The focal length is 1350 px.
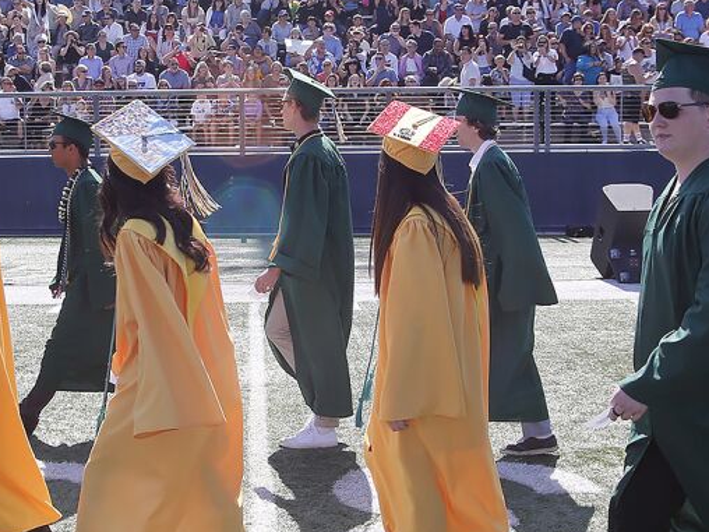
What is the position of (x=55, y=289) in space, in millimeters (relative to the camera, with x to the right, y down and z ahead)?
(-1595, 126, 7121)

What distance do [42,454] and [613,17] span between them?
16038 mm

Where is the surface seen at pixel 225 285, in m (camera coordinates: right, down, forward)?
(-1.24, 0.19, 12.91)

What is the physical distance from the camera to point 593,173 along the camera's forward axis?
17.5 meters

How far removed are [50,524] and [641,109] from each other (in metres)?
14.1

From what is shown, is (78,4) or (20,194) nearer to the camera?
(20,194)

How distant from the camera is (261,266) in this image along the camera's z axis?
14013 mm

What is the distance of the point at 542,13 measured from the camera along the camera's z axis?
73.3ft

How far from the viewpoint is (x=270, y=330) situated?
7.44 meters

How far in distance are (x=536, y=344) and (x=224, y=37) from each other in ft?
44.2

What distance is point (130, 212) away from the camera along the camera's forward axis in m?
4.38

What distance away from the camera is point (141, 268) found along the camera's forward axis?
4309mm

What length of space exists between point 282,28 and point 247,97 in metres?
4.61

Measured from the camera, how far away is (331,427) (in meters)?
7.20

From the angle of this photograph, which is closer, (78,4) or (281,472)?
(281,472)

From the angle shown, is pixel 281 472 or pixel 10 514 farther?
pixel 281 472

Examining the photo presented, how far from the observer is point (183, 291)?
14.6 feet

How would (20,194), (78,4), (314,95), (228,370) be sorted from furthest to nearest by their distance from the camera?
(78,4) → (20,194) → (314,95) → (228,370)

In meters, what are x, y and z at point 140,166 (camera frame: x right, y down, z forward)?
(-0.68, -0.31, 4.27)

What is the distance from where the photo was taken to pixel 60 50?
68.9 feet

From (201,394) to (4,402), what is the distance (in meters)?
0.87

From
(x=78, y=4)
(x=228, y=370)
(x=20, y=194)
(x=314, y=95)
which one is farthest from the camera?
(x=78, y=4)

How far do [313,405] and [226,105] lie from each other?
1083 centimetres
